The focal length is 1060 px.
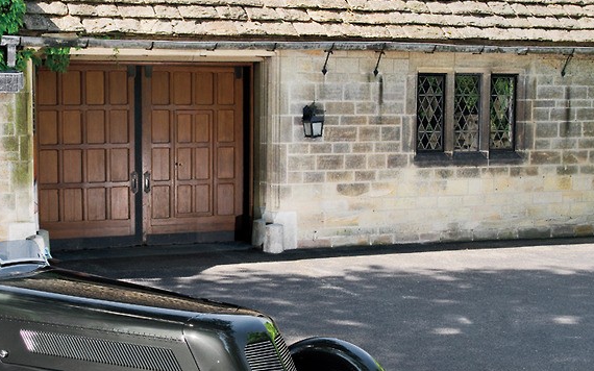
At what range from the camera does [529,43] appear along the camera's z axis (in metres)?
15.8

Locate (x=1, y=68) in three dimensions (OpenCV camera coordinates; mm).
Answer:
(-3494, -1393, 12354)

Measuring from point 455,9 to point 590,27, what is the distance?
7.15 ft

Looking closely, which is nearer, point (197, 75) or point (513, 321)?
point (513, 321)

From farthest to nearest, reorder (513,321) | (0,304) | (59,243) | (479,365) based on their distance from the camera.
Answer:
1. (59,243)
2. (513,321)
3. (479,365)
4. (0,304)

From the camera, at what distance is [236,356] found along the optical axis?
4.73m

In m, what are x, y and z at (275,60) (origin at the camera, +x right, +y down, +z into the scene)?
(-0.30, -1.67, 14.37)

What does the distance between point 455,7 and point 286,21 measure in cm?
291

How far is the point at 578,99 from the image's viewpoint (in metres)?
16.7

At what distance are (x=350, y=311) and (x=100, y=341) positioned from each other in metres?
5.59

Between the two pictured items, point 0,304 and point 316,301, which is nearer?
point 0,304

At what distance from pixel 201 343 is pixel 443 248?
418 inches

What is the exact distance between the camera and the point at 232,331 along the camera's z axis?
4.80 m

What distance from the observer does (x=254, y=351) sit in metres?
4.85

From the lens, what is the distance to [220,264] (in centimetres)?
1324

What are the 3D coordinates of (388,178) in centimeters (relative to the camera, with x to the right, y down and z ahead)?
(128, -9, 1531)

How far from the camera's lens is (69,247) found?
563 inches

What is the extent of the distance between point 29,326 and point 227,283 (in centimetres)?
671

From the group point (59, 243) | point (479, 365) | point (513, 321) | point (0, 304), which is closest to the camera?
point (0, 304)

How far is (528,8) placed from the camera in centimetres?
1626

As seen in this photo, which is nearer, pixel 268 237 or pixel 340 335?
pixel 340 335

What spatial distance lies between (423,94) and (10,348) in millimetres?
11355

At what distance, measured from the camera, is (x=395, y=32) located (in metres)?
15.0
